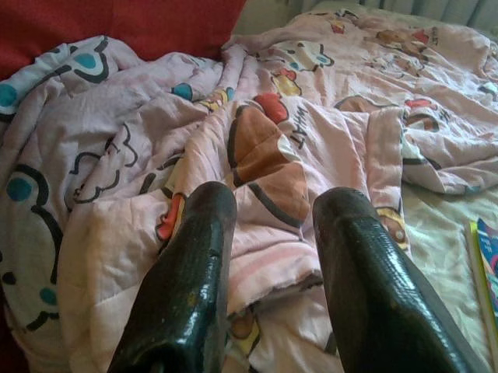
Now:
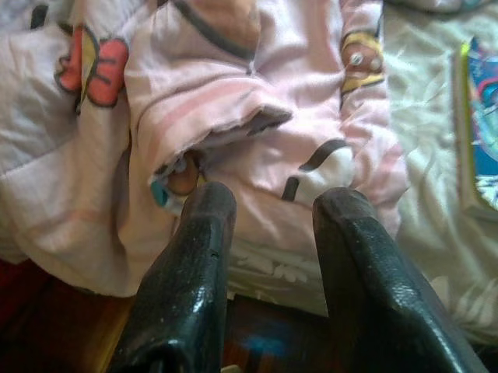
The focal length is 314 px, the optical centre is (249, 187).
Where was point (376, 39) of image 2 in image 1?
[398, 214]
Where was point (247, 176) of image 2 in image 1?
[295, 326]
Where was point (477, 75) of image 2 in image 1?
[488, 251]
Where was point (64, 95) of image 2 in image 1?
[158, 242]
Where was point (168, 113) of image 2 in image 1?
[240, 269]
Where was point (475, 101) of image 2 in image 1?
[490, 274]
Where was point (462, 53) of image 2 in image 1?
[472, 230]
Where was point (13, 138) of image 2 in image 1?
[115, 273]
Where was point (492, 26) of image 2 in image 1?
[494, 207]
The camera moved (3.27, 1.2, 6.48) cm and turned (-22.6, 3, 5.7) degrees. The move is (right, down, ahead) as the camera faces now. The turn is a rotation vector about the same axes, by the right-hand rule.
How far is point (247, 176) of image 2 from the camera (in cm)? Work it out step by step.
Match in image 1: (295, 326)
Lens distortion: small
Corrected for the turn = (295, 326) rotated by (22.6, -3, -5.7) degrees = (282, 190)
Shift in x = 282 - 247 = 35 px
Pixels from centre = 282 - 249 = 33 px
Depth = (focal length * move right - pixels from centre * move ahead) / shift = (314 * 3.27 - 33 * 6.48) / 35 = (1026.78 - 213.84) / 35 = 812.94 / 35 = 23.2 cm
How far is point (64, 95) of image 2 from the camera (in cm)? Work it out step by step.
Match in image 1: (158, 242)
Lens distortion: small
Corrected for the turn = (158, 242) rotated by (22.6, -3, -5.7) degrees = (139, 126)
Shift in x = 139 - 64 = 75 px
Pixels from centre = 139 - 249 = -110 px
Depth = (focal length * move right - pixels from centre * move ahead) / shift = (314 * 3.27 - (-110) * 6.48) / 75 = (1026.78 - (-712.8)) / 75 = 1739.58 / 75 = 23.2 cm
